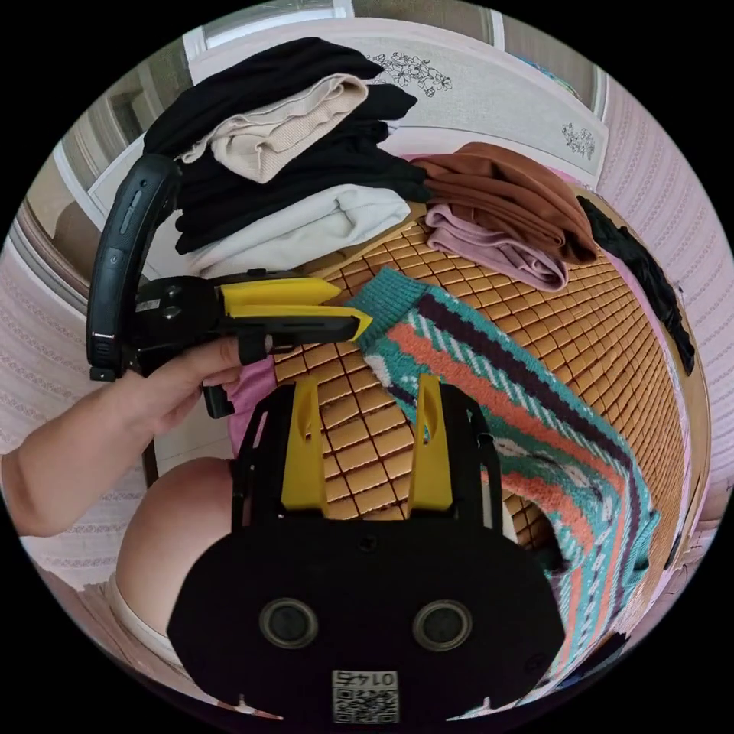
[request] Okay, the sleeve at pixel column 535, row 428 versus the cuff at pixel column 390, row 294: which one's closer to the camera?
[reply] the sleeve
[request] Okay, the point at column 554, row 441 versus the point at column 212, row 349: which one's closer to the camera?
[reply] the point at column 212, row 349
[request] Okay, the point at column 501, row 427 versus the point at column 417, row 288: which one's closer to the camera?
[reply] the point at column 501, row 427
